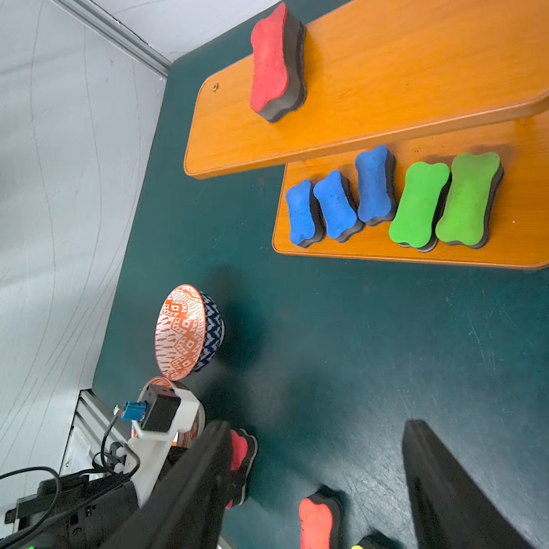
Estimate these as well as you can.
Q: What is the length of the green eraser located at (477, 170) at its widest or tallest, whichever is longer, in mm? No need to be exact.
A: 71 millimetres.
